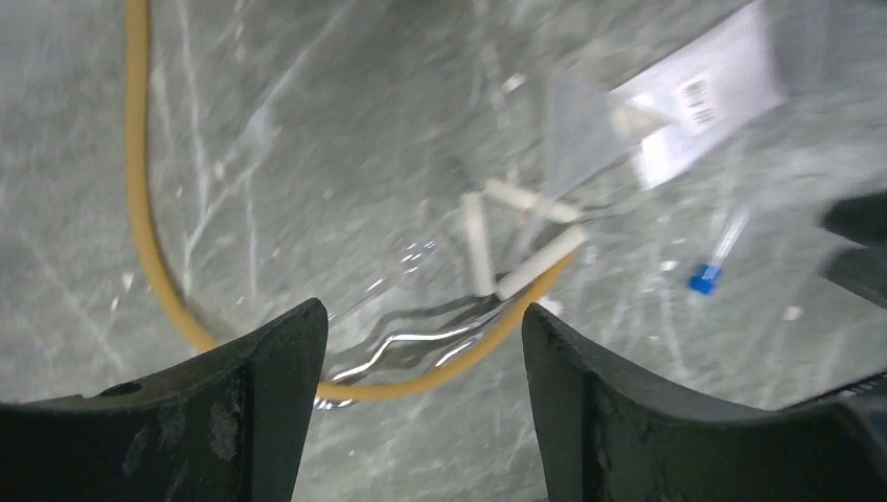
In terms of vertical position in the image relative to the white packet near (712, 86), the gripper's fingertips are further down.
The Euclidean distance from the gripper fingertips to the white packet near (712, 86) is 8 inches.
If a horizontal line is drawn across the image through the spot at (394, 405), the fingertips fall above it.
